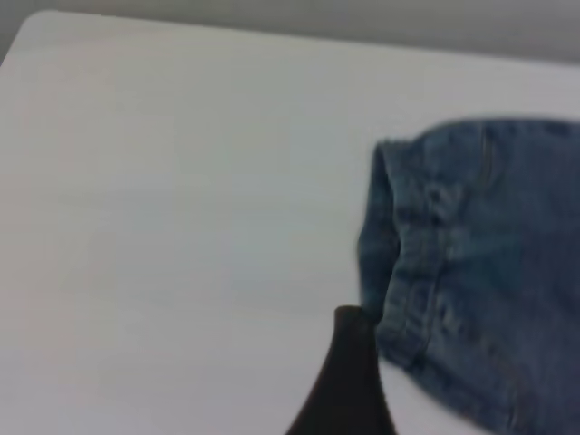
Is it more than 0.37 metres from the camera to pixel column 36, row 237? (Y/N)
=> Y
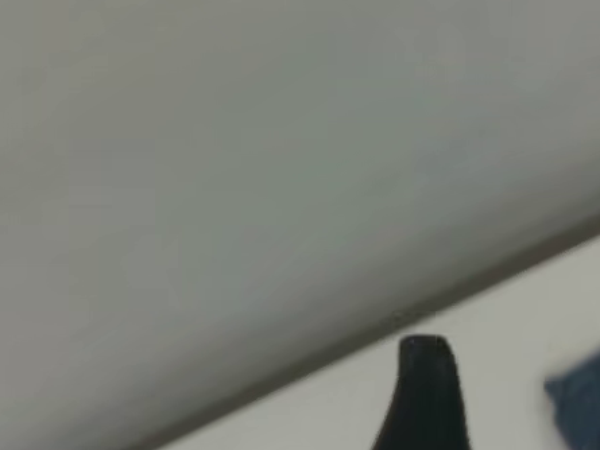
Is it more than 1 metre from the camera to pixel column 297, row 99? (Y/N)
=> N
